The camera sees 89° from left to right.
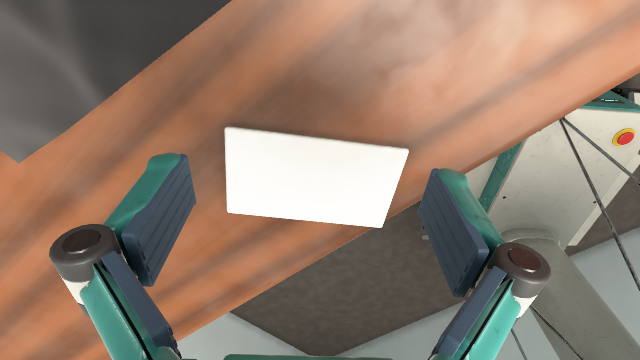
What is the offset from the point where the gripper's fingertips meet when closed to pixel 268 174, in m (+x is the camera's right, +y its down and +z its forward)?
(-0.025, -0.005, 0.049)

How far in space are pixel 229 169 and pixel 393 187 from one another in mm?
95

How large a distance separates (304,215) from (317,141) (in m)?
0.053

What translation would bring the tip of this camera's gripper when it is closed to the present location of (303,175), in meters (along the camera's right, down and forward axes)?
(-0.005, -0.004, 0.049)

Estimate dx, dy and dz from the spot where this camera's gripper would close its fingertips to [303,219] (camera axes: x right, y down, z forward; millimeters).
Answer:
(-6, 23, 70)

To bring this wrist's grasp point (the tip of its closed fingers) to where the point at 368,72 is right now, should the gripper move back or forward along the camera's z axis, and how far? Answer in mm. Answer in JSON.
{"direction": "forward", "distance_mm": 19}

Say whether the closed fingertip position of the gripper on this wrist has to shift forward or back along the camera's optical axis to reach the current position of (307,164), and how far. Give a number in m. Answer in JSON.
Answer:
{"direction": "forward", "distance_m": 0.045}

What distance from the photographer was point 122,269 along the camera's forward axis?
0.082 meters

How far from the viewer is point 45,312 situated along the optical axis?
0.270m

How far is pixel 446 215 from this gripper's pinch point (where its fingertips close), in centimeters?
5.4

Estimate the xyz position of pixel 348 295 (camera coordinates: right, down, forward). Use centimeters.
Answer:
(13.1, 53.3, 150.0)

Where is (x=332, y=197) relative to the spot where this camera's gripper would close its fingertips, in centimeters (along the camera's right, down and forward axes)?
(1.2, 0.9, 5.9)

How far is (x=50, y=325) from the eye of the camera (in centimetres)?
28.1

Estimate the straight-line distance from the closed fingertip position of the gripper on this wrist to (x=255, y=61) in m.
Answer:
0.065

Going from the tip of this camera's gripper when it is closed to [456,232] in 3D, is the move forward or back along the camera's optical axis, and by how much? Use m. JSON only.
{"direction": "back", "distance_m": 0.028}

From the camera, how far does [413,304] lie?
1548 millimetres

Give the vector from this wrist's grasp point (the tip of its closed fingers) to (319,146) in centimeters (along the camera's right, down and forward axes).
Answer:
(0.4, -2.0, 3.8)

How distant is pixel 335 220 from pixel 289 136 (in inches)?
2.58

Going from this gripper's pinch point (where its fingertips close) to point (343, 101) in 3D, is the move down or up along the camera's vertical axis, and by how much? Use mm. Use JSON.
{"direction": "up", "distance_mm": 41}

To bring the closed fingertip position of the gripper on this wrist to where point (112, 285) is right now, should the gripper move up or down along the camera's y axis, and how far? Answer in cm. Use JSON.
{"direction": "down", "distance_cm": 2.4}
